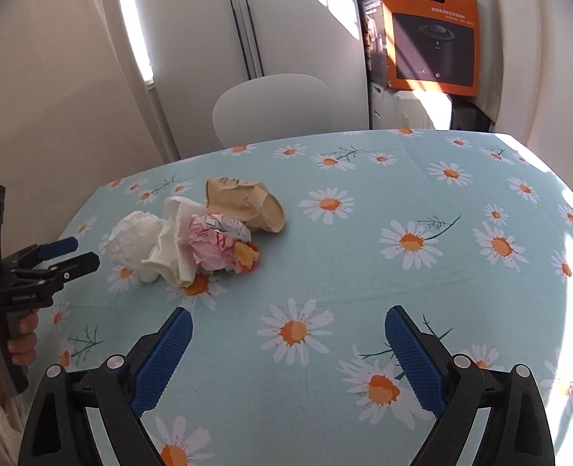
- Which object, the pink-and-red printed wrapper near (219, 246) or the crushed brown paper bag near (246, 205), has more distance to the camera?
- the crushed brown paper bag
- distance from camera to point (315, 124)?
- about 754 millimeters
- Between point (491, 278) and point (246, 440), which is at greater depth?
- point (491, 278)
- Judging from the image, how far is the pink-and-red printed wrapper near (219, 246) from the crushed brown paper bag near (246, 205)?
- about 56 millimeters
- In this picture, how far from the camera is point (382, 170)?
- about 307 millimeters
- Can you tell how far point (188, 146) is from the camera?
- about 1185 millimeters
